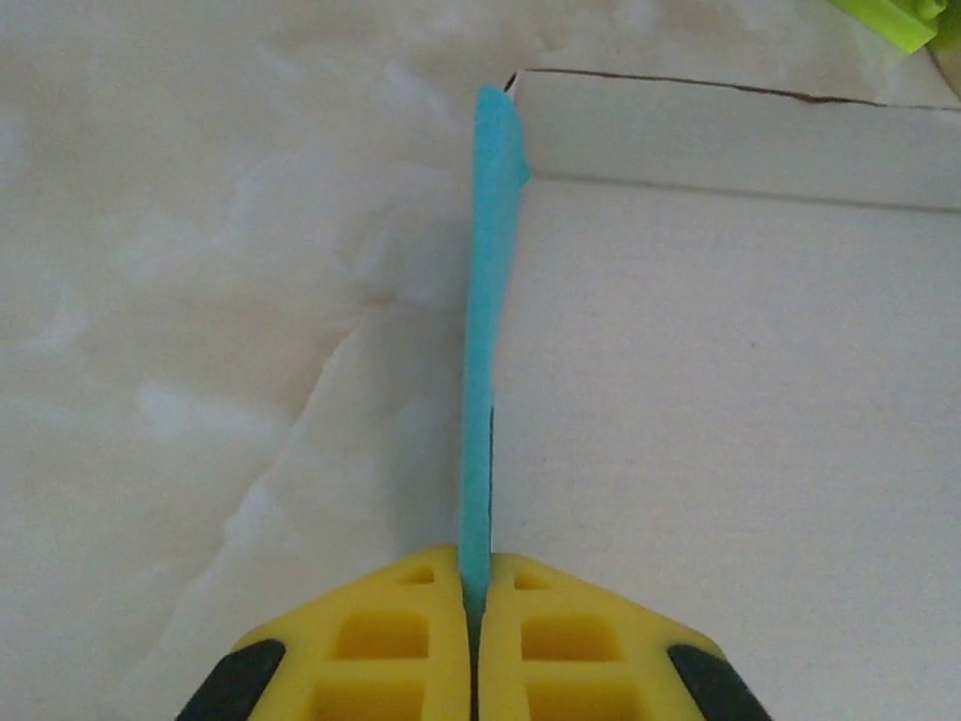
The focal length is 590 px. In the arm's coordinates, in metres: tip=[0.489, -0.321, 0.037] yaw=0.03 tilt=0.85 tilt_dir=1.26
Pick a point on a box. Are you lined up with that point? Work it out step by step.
Box: pixel (721, 452)
Spot straight below the gripper: (442, 579)
Gap right in the picture ≈ 0.060 m
Gap up in the picture ≈ 0.025 m
Picture right, in the arm's axes = (cos(yaw), sin(yaw)) = (cos(0.03), sin(0.03)) = (1.000, 0.030)
Picture up, in the arm's axes = (-sin(yaw), cos(yaw)) = (-0.030, 1.000)
Move = gap right × picture right + gap up × picture up = 0.060 × (1.000, 0.030) + 0.025 × (-0.030, 1.000) = (0.059, 0.027) m
Goal = tip + move = (0.489, -0.321) + (0.059, 0.027) = (0.548, -0.294) m
Distance to move = √(0.059² + 0.027²) = 0.065 m
Lined up (within 0.02 m)? 0.065 ≥ 0.02, so no
